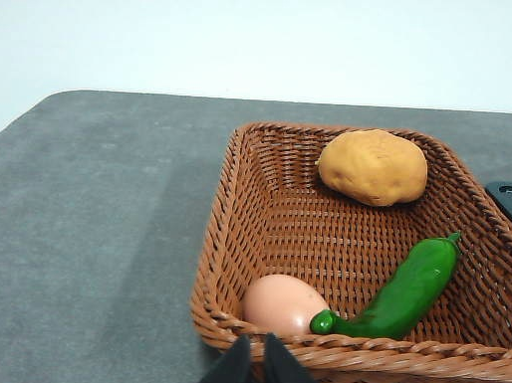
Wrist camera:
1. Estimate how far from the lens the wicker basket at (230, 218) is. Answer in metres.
Looks like 0.284 metres.
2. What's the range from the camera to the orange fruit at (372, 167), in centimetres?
It's about 37.1 centimetres away.
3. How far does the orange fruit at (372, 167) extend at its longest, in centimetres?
Somewhere around 9.2 centimetres.
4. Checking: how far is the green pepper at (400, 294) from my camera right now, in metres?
0.270 metres from the camera.
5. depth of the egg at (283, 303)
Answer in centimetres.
It's 24.1 centimetres away.
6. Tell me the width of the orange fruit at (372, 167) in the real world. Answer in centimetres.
Around 6.4 centimetres, I'd say.
